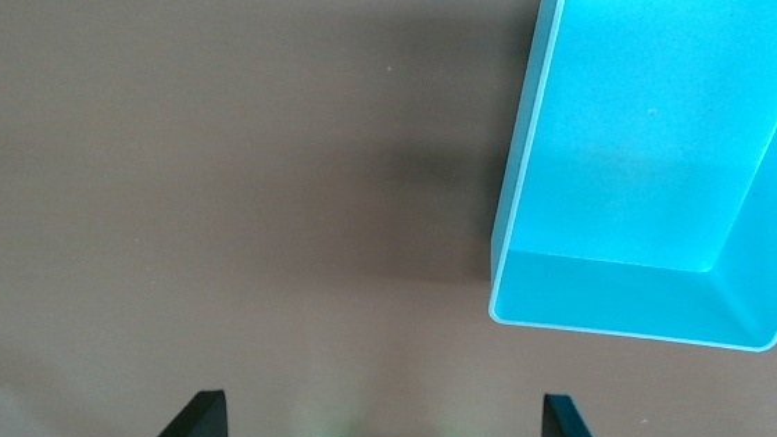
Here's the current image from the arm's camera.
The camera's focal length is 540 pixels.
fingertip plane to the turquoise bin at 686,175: 31.8 centimeters.
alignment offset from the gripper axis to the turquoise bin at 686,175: Right 24.6 centimeters / up 5.7 centimeters.
